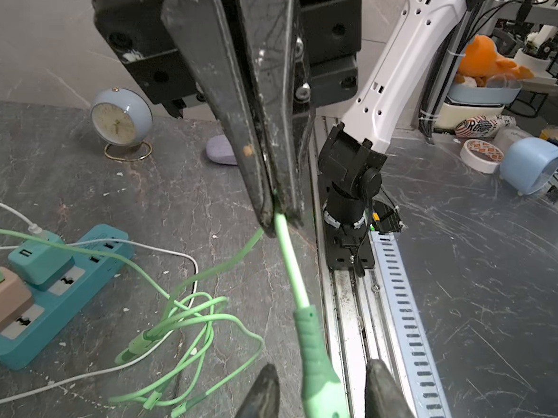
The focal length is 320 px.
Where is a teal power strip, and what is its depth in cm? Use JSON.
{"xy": [23, 339], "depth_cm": 31.1}
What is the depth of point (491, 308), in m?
0.453
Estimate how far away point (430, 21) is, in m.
0.365
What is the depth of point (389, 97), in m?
0.392
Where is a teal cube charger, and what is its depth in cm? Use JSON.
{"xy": [39, 261], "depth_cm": 32.6}
